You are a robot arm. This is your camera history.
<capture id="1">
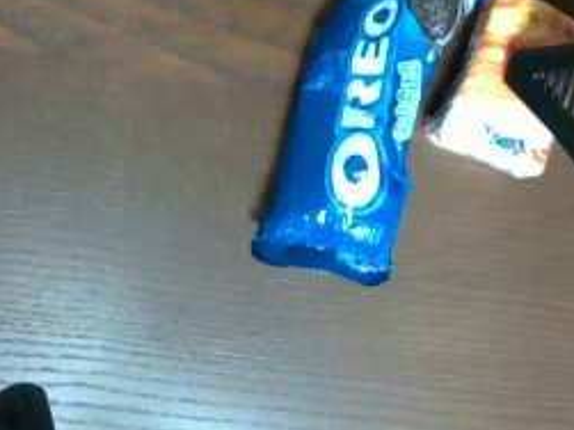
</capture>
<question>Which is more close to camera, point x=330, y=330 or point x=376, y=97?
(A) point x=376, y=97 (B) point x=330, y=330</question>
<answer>(A) point x=376, y=97</answer>
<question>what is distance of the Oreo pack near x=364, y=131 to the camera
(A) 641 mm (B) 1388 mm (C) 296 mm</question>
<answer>(C) 296 mm</answer>
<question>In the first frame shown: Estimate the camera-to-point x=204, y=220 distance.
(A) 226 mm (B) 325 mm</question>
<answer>(B) 325 mm</answer>
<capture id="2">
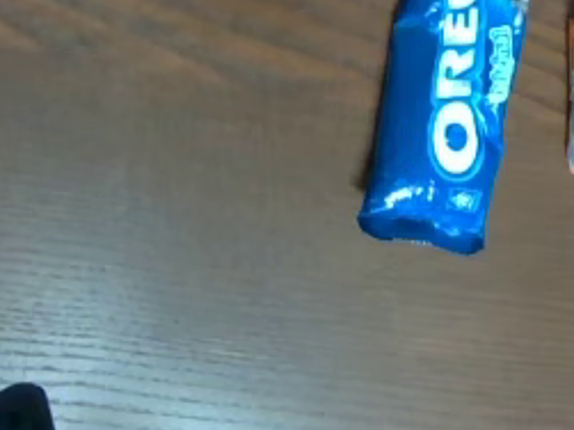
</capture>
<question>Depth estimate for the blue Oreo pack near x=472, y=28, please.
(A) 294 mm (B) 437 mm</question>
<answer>(A) 294 mm</answer>
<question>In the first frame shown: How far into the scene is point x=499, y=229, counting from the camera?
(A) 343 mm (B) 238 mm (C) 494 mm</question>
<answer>(A) 343 mm</answer>
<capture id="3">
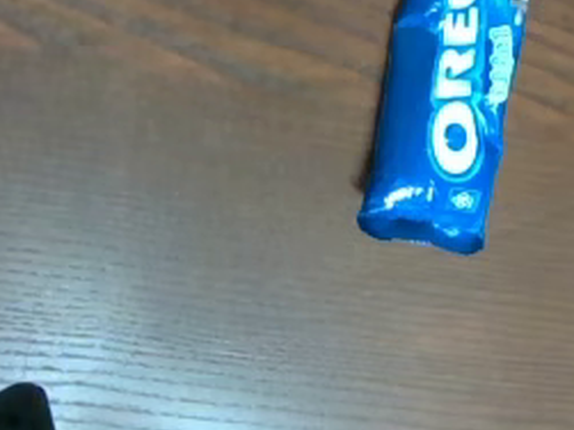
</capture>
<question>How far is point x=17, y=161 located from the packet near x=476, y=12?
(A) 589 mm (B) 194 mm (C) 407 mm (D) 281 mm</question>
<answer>(B) 194 mm</answer>
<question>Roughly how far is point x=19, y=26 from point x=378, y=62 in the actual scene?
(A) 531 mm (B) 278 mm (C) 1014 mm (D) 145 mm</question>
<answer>(D) 145 mm</answer>
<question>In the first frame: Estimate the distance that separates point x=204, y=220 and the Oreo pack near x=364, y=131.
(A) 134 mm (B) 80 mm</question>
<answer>(B) 80 mm</answer>
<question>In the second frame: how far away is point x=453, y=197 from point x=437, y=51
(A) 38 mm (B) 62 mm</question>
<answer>(B) 62 mm</answer>
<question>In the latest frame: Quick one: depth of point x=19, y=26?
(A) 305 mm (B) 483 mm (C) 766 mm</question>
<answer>(A) 305 mm</answer>
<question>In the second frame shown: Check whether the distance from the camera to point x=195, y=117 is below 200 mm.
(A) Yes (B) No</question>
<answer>(B) No</answer>
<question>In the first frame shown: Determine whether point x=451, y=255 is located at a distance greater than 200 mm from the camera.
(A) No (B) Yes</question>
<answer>(B) Yes</answer>
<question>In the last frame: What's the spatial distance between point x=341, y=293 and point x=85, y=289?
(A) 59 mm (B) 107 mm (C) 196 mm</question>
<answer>(B) 107 mm</answer>
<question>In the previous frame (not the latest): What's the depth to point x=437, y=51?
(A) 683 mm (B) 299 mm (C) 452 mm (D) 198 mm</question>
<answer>(B) 299 mm</answer>
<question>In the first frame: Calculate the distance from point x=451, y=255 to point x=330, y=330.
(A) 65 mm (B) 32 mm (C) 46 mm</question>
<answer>(A) 65 mm</answer>
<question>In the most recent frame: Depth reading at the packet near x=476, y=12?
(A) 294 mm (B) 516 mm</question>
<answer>(A) 294 mm</answer>
